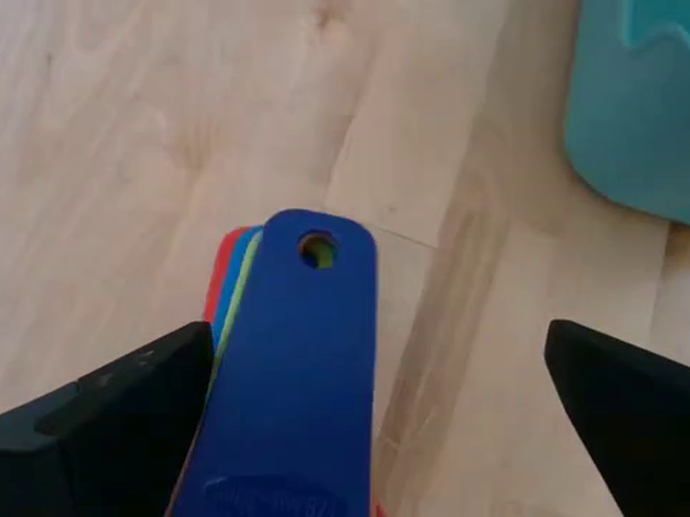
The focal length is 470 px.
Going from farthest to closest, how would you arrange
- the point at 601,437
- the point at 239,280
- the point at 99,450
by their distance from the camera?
the point at 239,280 → the point at 601,437 → the point at 99,450

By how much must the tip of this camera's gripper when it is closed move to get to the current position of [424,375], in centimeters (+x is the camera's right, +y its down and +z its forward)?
(2.2, 2.3, 6.3)

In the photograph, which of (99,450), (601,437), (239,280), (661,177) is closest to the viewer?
(99,450)

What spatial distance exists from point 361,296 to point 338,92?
0.110 meters

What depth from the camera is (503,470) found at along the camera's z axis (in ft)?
0.560

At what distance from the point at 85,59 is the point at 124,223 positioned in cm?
6.7

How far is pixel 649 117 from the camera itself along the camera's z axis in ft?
0.467

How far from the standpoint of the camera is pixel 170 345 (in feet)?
0.288

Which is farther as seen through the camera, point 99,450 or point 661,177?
point 661,177

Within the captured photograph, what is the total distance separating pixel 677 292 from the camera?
0.633ft

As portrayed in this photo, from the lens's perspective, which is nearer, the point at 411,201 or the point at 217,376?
the point at 217,376

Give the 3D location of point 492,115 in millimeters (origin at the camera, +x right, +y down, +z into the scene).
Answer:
(61, -60, 195)

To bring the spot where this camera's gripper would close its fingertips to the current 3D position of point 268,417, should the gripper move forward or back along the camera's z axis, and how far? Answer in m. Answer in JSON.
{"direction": "back", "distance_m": 0.019}

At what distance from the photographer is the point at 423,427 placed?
0.556 feet

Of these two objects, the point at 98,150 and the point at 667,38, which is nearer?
the point at 667,38

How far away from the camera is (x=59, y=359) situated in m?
0.156

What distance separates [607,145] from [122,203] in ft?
0.578

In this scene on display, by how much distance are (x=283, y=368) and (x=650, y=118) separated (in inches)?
5.21

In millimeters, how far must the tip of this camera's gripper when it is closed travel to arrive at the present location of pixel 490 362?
85

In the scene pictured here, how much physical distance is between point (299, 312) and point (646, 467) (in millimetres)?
69

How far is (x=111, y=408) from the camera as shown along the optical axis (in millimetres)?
66

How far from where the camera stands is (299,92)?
0.185m

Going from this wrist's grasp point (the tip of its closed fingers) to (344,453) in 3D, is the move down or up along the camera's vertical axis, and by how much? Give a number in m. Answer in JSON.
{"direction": "down", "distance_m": 0.018}

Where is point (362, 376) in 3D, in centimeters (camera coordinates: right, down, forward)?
(0.4, 2.5, 9.8)

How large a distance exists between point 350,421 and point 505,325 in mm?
107

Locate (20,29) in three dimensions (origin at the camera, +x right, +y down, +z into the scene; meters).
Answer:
(-0.124, -0.088, 0.174)

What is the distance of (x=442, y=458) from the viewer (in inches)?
6.63
